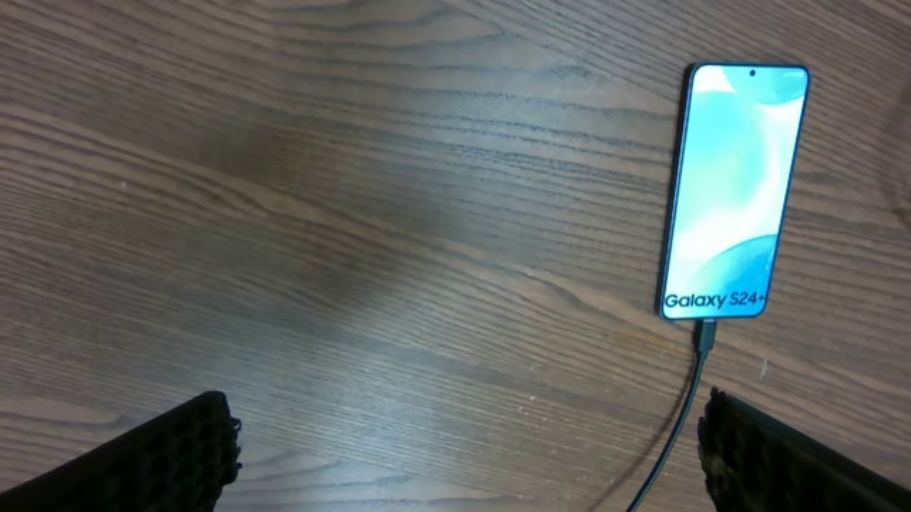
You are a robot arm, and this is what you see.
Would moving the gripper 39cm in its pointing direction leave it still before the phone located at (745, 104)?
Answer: No
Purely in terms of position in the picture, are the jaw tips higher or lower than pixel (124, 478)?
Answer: Higher
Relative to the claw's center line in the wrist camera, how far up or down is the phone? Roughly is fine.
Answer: Up: 3cm
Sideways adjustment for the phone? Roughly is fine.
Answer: Right: 17cm
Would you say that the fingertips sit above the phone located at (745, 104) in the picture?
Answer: No
